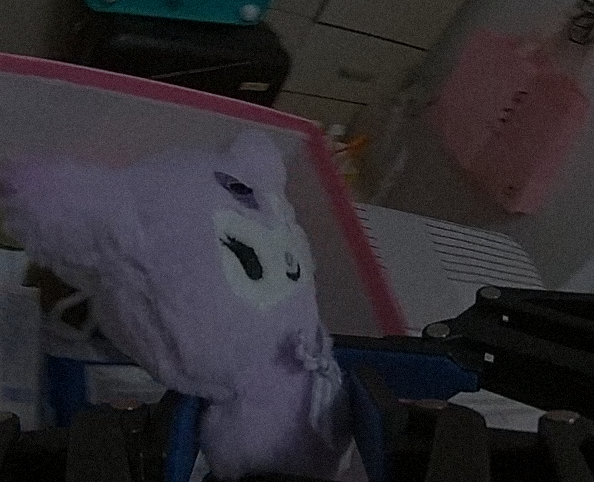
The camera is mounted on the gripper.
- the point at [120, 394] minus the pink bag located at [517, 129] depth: -79.1 centimetres
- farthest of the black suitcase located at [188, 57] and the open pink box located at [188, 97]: The black suitcase
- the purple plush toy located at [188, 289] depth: 11.7 centimetres
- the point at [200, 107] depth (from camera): 33.8 centimetres
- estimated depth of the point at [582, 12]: 98.5 centimetres
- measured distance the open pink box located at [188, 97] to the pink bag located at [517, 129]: 89.9 centimetres
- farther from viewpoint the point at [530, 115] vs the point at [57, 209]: The point at [530, 115]
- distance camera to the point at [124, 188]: 12.0 centimetres
